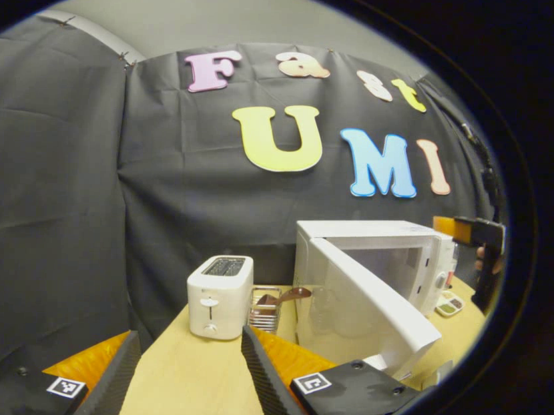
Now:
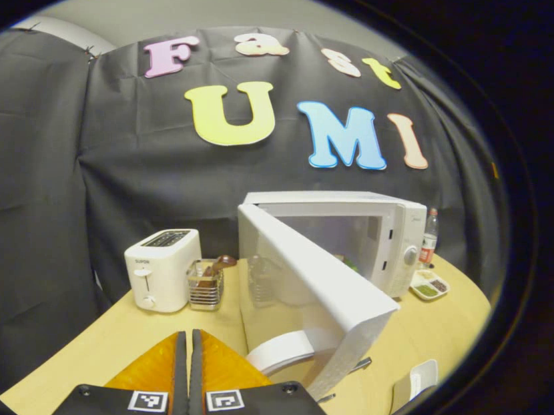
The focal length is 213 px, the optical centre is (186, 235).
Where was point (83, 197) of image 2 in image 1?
[123, 215]
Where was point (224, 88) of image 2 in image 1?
[272, 110]
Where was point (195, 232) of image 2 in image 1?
[250, 260]
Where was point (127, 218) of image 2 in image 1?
[168, 239]
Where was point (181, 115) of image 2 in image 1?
[228, 135]
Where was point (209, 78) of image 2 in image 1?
[255, 98]
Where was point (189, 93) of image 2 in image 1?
[237, 113]
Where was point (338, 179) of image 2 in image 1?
[376, 208]
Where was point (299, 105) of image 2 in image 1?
[342, 132]
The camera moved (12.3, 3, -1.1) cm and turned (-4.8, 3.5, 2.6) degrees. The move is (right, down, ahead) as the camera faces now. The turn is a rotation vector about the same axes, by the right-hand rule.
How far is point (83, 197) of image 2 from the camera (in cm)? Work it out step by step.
Same point in image 1: (123, 215)
Lens distortion: too large to triangulate
Estimated depth ≈ 83.9 cm
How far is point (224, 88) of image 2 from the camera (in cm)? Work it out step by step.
Same point in image 1: (272, 110)
Lens distortion: too large to triangulate
Estimated depth ≈ 64.0 cm
